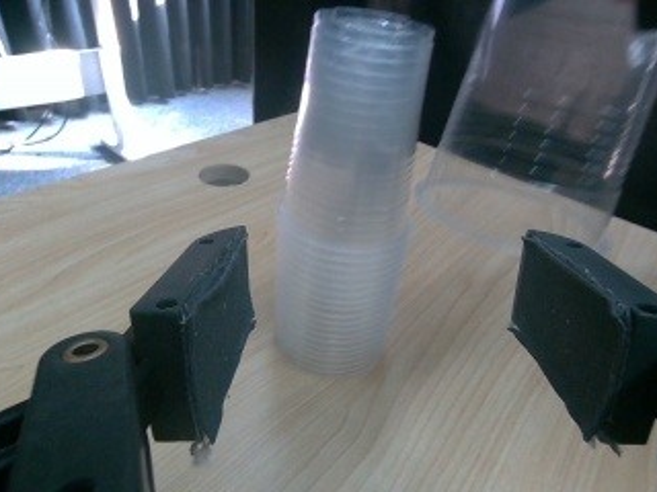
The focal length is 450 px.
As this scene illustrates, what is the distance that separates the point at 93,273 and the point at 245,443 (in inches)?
6.82

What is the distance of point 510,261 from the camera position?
1.236 feet

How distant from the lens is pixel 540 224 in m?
0.136

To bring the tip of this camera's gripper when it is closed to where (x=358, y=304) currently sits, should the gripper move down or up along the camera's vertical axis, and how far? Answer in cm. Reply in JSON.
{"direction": "down", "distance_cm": 2.2}

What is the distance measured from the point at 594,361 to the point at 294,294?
171 mm

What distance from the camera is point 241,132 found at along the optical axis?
553mm

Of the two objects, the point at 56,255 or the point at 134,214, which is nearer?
the point at 56,255

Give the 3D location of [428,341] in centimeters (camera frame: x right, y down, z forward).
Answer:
(6.6, 6.3, 29.2)

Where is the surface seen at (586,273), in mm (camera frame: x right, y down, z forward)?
(48, 5, 80)

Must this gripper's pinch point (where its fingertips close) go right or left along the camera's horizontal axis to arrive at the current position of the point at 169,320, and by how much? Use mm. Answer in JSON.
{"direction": "left", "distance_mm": 38}

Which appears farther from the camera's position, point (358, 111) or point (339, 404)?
point (339, 404)

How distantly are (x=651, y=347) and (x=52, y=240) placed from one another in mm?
377

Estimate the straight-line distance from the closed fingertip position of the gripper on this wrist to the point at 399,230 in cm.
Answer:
11.2

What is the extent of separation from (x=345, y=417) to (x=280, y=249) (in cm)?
9.7

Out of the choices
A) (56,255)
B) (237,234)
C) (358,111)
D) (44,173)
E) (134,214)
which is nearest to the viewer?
(237,234)

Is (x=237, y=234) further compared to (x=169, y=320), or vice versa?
(x=237, y=234)

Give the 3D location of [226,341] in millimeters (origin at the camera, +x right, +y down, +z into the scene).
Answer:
(-20, 18, 87)

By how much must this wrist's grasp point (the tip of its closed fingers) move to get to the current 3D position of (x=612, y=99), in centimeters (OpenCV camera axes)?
(6.6, -4.9, 0.8)

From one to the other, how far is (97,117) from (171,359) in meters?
2.307

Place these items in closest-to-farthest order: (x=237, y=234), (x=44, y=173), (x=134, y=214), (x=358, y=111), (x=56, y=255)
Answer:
(x=237, y=234), (x=358, y=111), (x=56, y=255), (x=134, y=214), (x=44, y=173)

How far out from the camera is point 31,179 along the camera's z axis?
1575 mm

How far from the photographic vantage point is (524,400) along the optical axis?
10.16 inches

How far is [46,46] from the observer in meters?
1.701

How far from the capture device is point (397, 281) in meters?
0.244

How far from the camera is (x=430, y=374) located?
0.269 metres

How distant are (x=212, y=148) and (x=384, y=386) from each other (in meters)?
0.352

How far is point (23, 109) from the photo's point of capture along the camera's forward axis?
1891 mm
